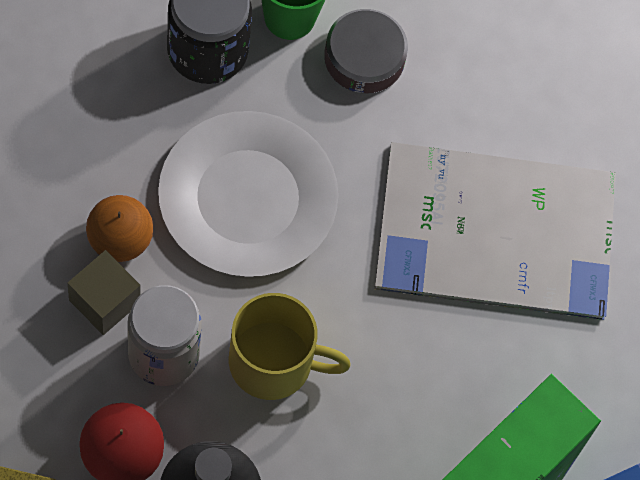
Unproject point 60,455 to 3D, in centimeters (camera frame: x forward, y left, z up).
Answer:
(207.3, 25.0, -20.7)

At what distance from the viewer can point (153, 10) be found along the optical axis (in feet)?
7.415

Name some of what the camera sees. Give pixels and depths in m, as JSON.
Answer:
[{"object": "can", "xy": [365, 51], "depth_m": 2.222}, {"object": "cube", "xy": [103, 292], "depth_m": 2.085}]

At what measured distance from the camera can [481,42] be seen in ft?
7.465

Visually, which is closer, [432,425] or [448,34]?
[432,425]

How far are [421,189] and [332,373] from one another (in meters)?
0.225

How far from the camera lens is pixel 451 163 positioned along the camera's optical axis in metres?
2.208

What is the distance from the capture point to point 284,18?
2.201 m

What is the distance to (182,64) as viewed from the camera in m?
2.205

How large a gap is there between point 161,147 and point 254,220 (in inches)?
4.91

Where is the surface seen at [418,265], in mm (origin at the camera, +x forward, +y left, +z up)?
(2163, -99, -26)

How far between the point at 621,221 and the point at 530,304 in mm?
140

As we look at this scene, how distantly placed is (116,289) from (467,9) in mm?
502

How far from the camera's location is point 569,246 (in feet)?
7.164

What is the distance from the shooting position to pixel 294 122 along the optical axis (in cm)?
222.4

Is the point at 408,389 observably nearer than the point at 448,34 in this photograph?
Yes

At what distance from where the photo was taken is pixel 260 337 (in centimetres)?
212.9
